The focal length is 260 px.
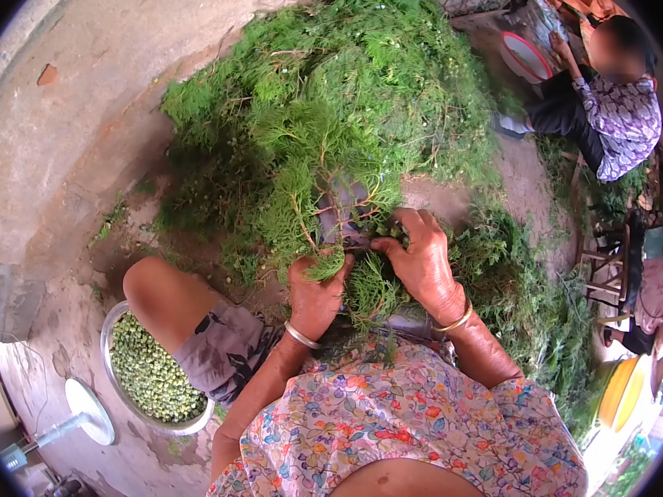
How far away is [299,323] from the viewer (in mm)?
291

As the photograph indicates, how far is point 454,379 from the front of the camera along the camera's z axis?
0.797 ft

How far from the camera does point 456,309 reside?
0.902 feet

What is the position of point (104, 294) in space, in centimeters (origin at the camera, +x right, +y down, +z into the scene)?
(-90.7, 18.8, 70.3)

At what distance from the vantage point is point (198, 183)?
27.82 inches

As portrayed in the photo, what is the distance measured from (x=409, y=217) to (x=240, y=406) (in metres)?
0.320

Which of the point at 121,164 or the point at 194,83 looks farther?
the point at 121,164

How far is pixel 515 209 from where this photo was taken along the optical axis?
2.546ft

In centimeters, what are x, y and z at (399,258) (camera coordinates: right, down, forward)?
(8.1, 1.2, 29.5)

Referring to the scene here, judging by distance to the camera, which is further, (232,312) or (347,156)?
(232,312)

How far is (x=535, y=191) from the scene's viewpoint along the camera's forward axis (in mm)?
789

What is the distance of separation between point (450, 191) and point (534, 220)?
1.377ft

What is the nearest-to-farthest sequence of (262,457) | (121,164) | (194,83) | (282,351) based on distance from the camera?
(262,457), (282,351), (194,83), (121,164)

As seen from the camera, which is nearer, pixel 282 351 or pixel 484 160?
pixel 282 351

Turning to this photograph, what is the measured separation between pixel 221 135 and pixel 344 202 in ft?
1.953

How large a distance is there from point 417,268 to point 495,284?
524 mm

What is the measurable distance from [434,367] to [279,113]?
0.407 meters

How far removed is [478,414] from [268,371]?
0.258 m

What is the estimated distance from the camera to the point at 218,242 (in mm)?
743

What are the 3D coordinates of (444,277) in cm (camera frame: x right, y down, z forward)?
(13.1, 3.3, 27.4)

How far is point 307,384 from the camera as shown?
0.256 m

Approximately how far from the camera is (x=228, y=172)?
0.728 metres

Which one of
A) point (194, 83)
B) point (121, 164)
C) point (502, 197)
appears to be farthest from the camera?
point (502, 197)
